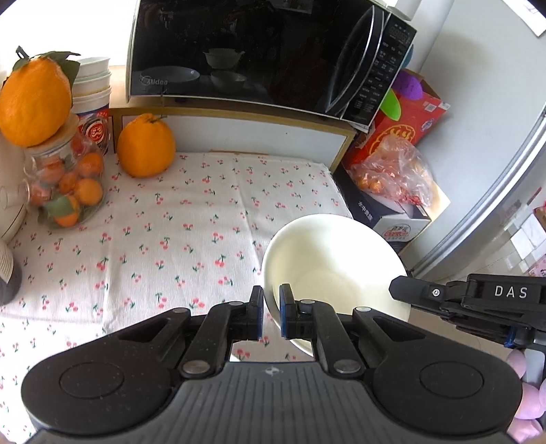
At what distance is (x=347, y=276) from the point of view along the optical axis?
197 millimetres

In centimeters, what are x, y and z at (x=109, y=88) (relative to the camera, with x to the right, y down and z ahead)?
(-23.8, -19.8, 28.1)

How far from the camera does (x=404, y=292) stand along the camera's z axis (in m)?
0.16

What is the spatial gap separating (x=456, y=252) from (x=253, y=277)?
29.01 inches

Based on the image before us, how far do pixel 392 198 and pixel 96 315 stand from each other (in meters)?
0.70

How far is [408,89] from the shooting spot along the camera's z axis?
421 mm

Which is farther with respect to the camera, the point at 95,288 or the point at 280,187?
the point at 280,187

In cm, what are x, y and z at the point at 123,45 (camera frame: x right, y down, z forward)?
(-36.9, -44.5, 44.1)

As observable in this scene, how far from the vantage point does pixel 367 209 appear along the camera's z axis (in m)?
0.65

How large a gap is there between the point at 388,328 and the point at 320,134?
1.610 feet

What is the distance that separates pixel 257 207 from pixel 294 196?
0.263 feet

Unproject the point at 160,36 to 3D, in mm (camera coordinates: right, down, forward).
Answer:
(-147, -246, 247)

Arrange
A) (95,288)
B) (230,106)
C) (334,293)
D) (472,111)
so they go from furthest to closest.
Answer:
(472,111)
(230,106)
(95,288)
(334,293)

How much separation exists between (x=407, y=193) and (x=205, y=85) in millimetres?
589

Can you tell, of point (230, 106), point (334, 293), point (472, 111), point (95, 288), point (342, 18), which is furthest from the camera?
point (472, 111)

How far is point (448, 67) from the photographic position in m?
0.56

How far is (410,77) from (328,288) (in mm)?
473

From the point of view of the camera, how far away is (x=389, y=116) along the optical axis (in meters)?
0.51

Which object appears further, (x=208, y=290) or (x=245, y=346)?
(x=208, y=290)

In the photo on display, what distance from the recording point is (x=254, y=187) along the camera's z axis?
42.3 centimetres

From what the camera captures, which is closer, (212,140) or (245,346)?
(245,346)

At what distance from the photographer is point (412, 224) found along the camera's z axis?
69.0 centimetres

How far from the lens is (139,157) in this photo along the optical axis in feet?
1.05
